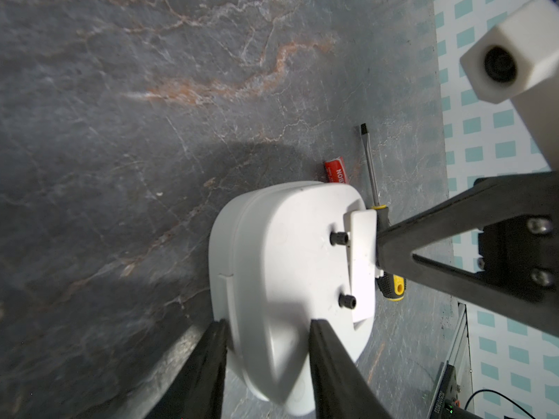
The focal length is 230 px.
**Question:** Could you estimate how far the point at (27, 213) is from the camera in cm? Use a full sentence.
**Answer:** From the look of it, the point at (27, 213) is 7 cm from the camera.

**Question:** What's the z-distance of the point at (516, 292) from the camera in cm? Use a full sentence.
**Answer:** The camera is separated from the point at (516, 292) by 12 cm.

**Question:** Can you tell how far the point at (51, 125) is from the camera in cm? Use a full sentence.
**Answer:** The camera sees the point at (51, 125) at a depth of 7 cm.

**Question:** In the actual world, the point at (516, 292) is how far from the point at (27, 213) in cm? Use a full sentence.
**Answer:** The direct distance between the point at (516, 292) and the point at (27, 213) works out to 20 cm.

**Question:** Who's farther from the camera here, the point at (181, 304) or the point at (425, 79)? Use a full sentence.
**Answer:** Of the point at (181, 304) and the point at (425, 79), the one sitting further away is the point at (425, 79).

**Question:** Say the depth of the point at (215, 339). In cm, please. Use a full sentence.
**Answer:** Looking through the camera, the point at (215, 339) is about 8 cm away.

